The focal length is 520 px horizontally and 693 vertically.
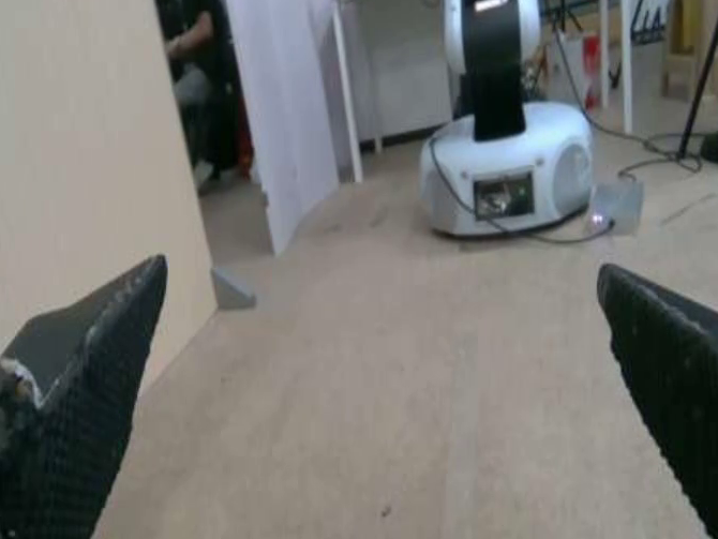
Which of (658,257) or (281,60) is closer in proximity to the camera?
(658,257)

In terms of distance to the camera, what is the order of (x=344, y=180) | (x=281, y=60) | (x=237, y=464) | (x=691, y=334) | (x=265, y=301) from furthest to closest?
(x=344, y=180) → (x=281, y=60) → (x=265, y=301) → (x=237, y=464) → (x=691, y=334)

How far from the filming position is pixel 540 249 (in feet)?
4.933

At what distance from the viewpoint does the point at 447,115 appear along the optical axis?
285.3 centimetres

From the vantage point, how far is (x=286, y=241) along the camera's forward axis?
6.673 ft

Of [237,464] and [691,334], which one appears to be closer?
[691,334]

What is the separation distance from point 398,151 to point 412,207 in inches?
33.92

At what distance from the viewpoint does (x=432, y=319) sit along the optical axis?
1.310 meters

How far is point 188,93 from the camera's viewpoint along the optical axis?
2.771 meters

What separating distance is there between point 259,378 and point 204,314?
40.3cm

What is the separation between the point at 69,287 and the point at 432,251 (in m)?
1.023

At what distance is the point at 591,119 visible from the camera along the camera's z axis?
8.198 ft

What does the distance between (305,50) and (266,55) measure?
35.5 centimetres

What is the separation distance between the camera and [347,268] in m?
1.688

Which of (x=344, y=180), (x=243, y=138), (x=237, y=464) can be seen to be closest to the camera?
(x=237, y=464)

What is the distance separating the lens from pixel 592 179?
1.615 meters

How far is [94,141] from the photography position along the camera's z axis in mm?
1205

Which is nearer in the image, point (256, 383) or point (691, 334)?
point (691, 334)

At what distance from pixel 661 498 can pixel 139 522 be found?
0.838m

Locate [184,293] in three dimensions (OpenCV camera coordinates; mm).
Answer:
(-498, 50, 1480)

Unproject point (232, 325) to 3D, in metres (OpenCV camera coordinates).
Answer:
(-0.370, 0.122, 1.517)

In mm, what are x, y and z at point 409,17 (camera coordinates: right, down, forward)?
(256, -958, 2708)

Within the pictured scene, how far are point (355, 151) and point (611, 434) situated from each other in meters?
1.744
